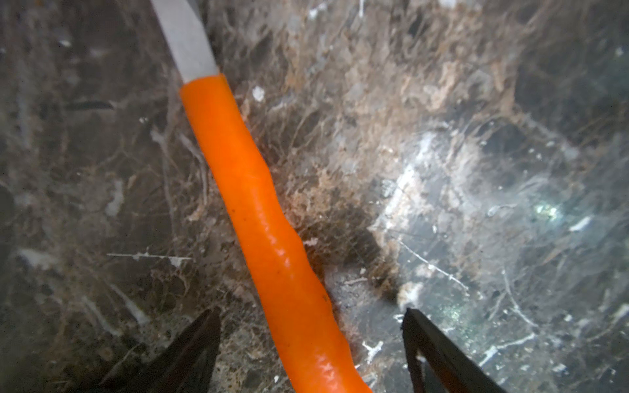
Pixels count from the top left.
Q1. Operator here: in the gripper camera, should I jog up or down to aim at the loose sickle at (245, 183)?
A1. up

